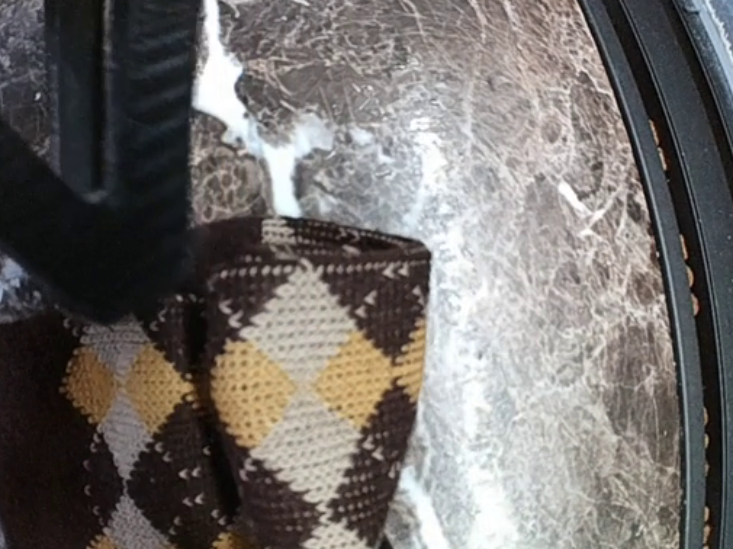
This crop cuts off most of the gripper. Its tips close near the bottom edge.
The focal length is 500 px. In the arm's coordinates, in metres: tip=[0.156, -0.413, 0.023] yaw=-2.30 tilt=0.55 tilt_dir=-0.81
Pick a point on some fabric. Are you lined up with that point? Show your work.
Fabric: at (144, 466)
Spot straight below the gripper: (328, 546)
Error right in the image ≈ -0.034 m
Error up in the image ≈ 0.018 m
Image right, in the arm's axes = (cos(yaw), sin(yaw)) = (cos(-2.30), sin(-2.30)) = (-0.666, -0.746)
Image up, in the arm's axes = (-sin(yaw), cos(yaw)) = (0.746, -0.666)
Move = error right · image right + error up · image up = -0.034 · (-0.666, -0.746) + 0.018 · (0.746, -0.666) = (0.036, 0.013) m
Goal = tip + move = (0.156, -0.413) + (0.036, 0.013) = (0.192, -0.400) m
Distance to move = √(0.036² + 0.013²) = 0.038 m
Lined up (within 0.02 m)? 0.038 ≥ 0.02, so no
